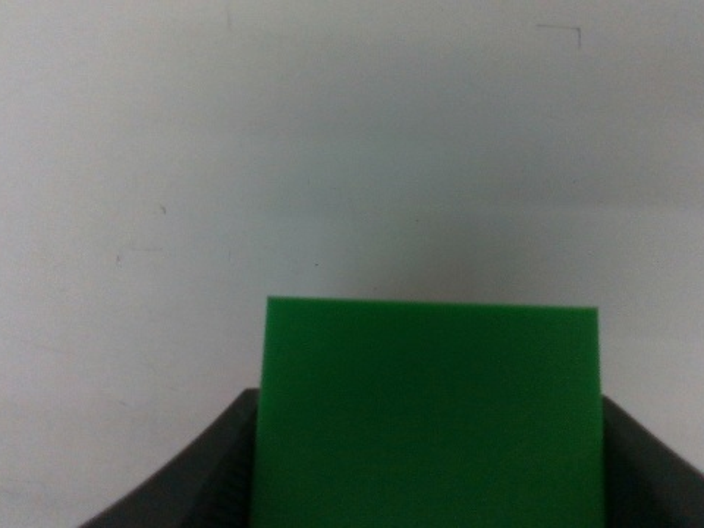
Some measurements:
What's the depth to pixel <514, 321>?
=> Approx. 10.6 centimetres
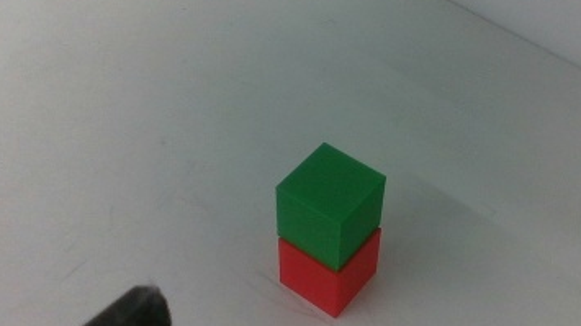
What's the depth to pixel <480, 259>?
=> Approx. 54.3 centimetres
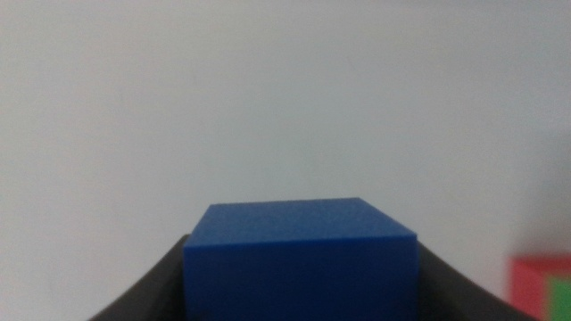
What's the depth to the red cube near <531, 284>?
=> Approx. 28.6 centimetres
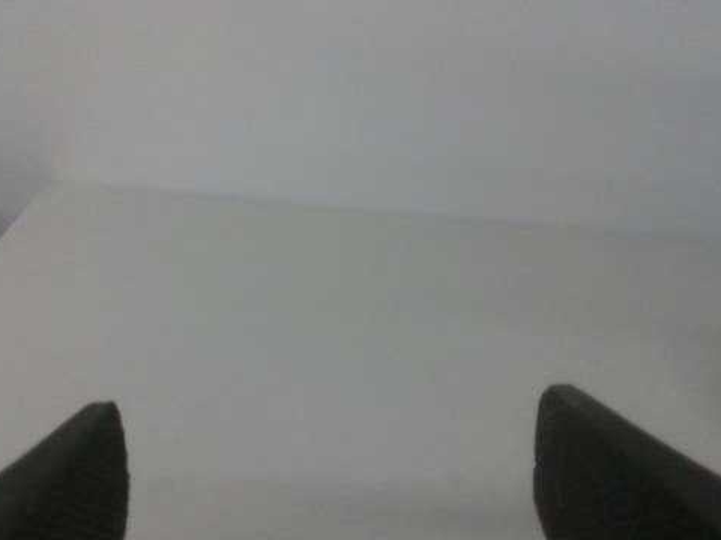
What's the depth to pixel <603, 53>?
=> Approx. 59.5 centimetres
